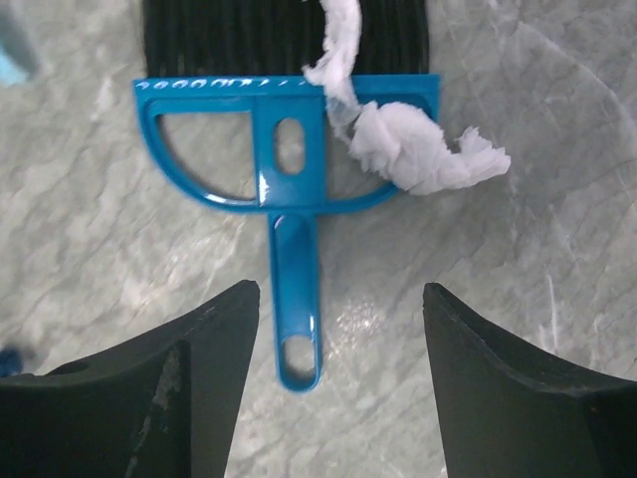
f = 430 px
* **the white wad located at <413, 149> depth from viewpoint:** 5.5 inches.
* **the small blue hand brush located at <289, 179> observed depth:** 6.4 inches.
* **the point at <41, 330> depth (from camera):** 7.7 inches.
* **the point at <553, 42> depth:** 5.7 inches.
